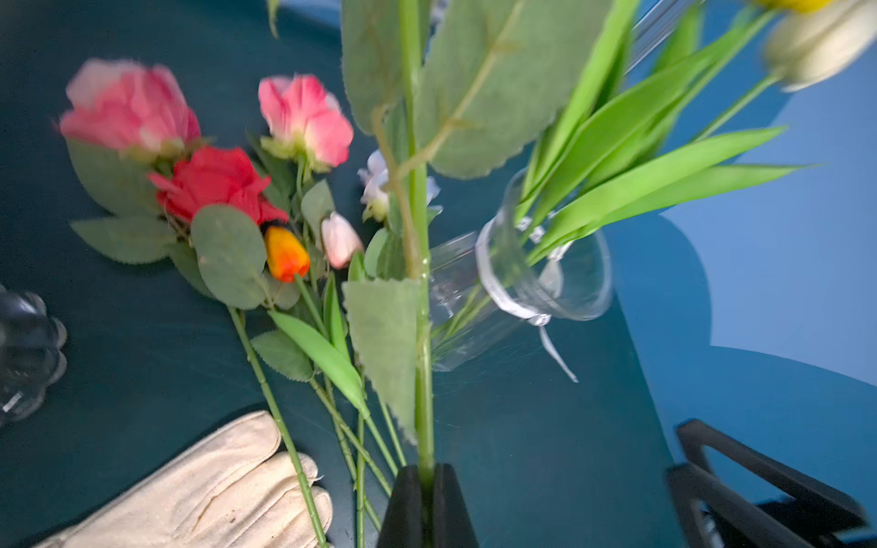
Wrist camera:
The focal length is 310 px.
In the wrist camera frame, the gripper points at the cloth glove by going down.
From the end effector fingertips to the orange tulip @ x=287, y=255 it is 195 mm.
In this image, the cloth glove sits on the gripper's left.
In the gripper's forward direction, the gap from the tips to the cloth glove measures 63 mm.
